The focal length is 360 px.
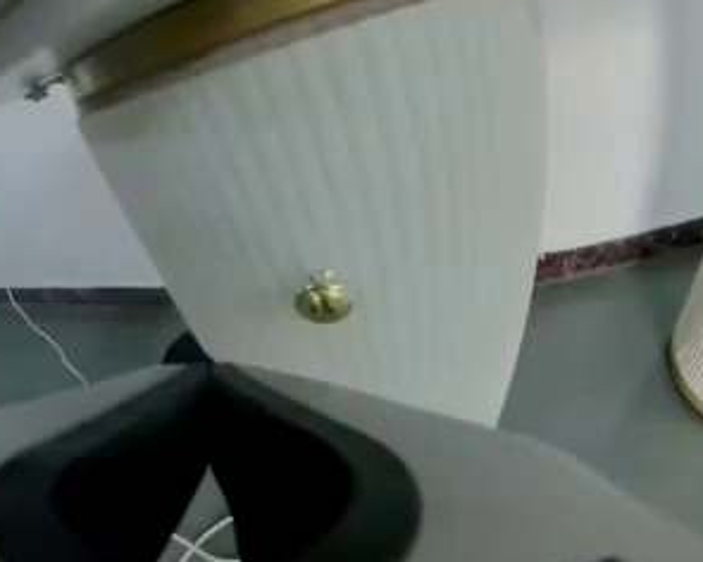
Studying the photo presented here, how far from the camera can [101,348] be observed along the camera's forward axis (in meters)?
0.96

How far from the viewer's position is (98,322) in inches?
40.69

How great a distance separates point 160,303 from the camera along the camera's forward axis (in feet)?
3.54

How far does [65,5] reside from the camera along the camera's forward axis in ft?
0.16

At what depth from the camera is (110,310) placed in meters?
1.07

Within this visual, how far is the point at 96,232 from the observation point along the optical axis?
0.86 meters

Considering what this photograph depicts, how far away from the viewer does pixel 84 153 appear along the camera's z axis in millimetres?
679
